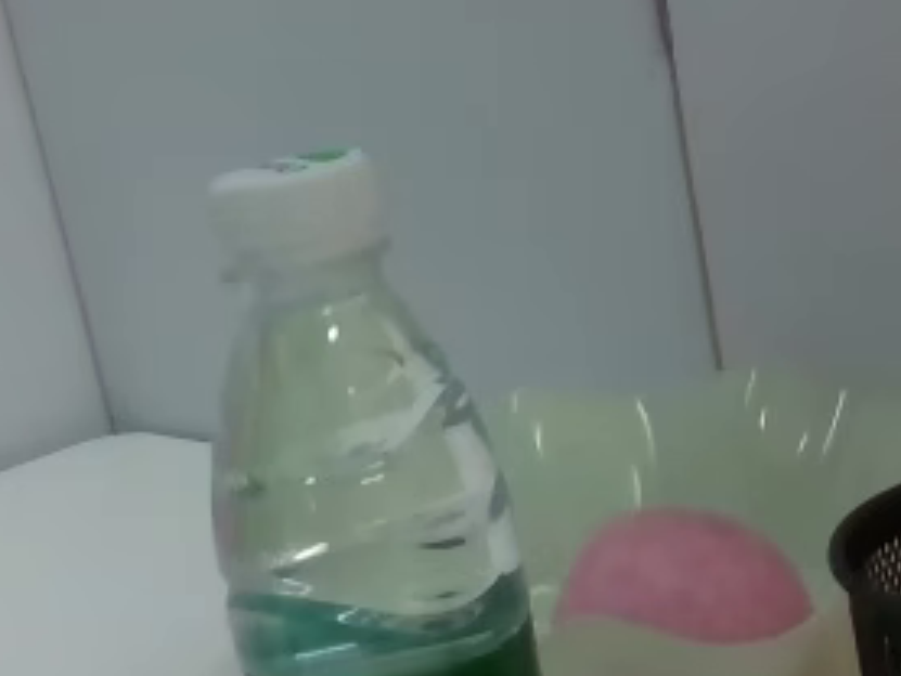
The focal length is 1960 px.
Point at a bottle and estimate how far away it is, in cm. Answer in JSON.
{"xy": [362, 508], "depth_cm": 36.5}
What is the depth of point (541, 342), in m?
0.715
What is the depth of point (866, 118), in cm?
57.2
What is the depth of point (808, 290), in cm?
61.1
